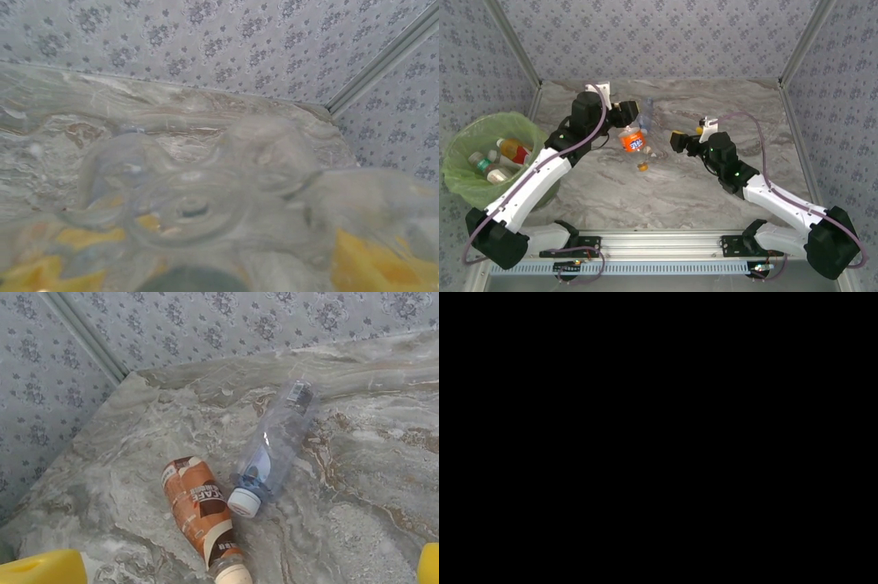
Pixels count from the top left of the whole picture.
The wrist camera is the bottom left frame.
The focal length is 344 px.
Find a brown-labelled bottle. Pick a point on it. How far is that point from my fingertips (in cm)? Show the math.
Where the fingertips would meet: pixel (251, 563), depth ≈ 9.3 cm
Brown-labelled bottle: pixel (197, 508), depth ≈ 34.9 cm
Forward = object depth - fingertip depth = 34.9 - 9.3 = 25.6 cm
Right of the fingertips ≈ -5.2 cm
Down from the fingertips ≈ 4.1 cm
Distance = sqrt(forward^2 + right^2 + down^2) = sqrt(25.6^2 + (-5.2)^2 + 4.1^2) = 26.4 cm
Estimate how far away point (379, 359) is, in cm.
47.4
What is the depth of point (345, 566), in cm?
30.2
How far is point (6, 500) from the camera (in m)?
0.66
